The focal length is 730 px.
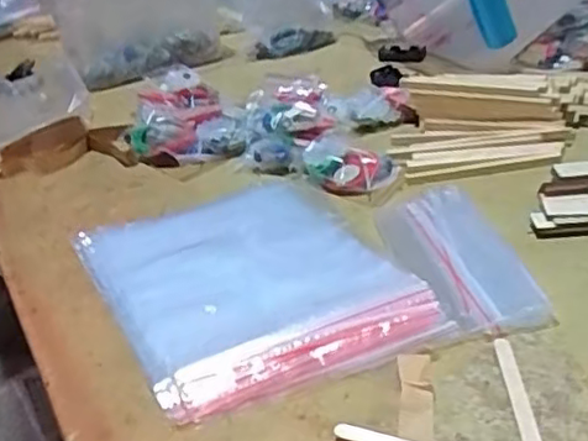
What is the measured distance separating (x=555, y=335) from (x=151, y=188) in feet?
1.33

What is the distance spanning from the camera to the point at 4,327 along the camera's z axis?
1645 mm

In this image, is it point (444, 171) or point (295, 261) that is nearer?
point (295, 261)

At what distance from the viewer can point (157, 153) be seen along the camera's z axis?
29.18 inches

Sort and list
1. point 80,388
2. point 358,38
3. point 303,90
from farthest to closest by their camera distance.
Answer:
1. point 358,38
2. point 303,90
3. point 80,388

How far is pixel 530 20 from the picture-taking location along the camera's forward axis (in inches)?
37.26

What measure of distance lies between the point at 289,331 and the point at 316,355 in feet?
0.08

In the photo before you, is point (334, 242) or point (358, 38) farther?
point (358, 38)

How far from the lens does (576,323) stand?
0.46m

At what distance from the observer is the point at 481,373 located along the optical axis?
0.43 m

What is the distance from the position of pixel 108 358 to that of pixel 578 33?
72.4 cm

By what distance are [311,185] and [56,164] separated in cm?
29.1

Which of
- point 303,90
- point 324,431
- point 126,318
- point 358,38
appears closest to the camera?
point 324,431

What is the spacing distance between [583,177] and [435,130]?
0.625 ft

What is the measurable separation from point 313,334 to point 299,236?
0.501ft

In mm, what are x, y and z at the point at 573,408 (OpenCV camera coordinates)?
(150, 101, 392)

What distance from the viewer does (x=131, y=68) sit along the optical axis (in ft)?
3.42

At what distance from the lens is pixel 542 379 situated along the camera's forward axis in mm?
413

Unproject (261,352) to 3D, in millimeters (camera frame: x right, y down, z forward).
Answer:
(-20, 79, 439)

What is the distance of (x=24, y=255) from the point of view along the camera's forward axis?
1.995ft

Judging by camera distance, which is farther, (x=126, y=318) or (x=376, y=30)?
(x=376, y=30)

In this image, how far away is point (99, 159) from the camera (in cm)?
77.3

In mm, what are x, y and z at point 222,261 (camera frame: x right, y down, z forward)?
(-55, 32, 568)
